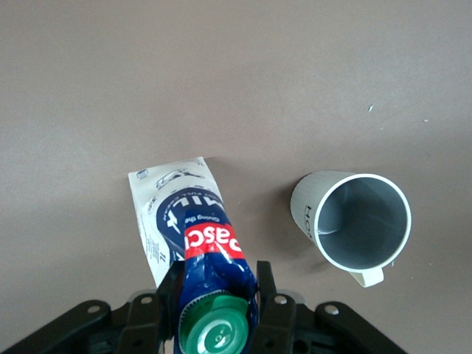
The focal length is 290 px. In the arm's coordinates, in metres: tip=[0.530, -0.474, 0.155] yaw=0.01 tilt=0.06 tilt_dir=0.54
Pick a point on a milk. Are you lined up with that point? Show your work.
Milk: at (185, 225)
Spot straight below the gripper: (220, 288)
Gap right in the picture: about -0.019 m
Gap up in the picture: about 0.038 m
Picture right, in the arm's axes = (cos(yaw), sin(yaw)) = (cos(0.01), sin(0.01)) = (1.000, 0.010)
Picture up, in the arm's axes = (-sin(yaw), cos(yaw)) = (-0.010, 1.000)
Move = gap right * picture right + gap up * picture up = -0.019 * (1.000, 0.010) + 0.038 * (-0.010, 1.000) = (-0.019, 0.038) m
New position = tip + move = (0.530, -0.474) + (-0.019, 0.038) = (0.511, -0.436) m
Length of the move = sqrt((-0.019)^2 + 0.038^2) = 0.042 m
Lined up (within 0.02 m)? 0.042 >= 0.02, so no
